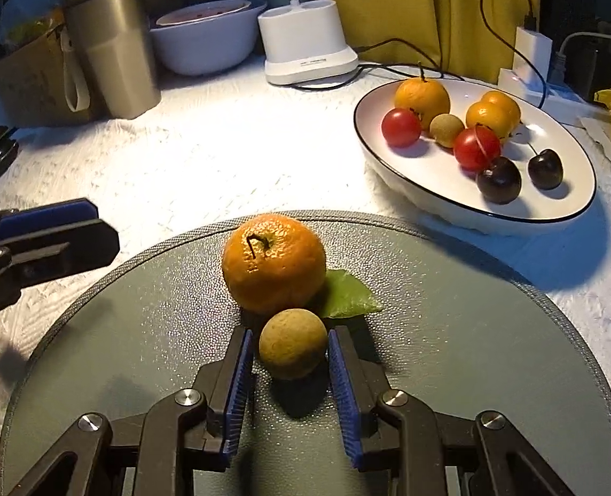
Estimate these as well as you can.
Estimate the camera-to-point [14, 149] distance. approximately 11.3 in
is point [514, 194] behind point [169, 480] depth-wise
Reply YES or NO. YES
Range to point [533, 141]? approximately 8.2 in
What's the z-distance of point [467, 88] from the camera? approximately 9.4 in
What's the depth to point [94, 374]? approximately 5.0 in
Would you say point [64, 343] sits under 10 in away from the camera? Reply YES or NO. YES
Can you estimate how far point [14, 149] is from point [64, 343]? approximately 13.3 in
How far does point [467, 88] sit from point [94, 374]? approximately 13.2 in
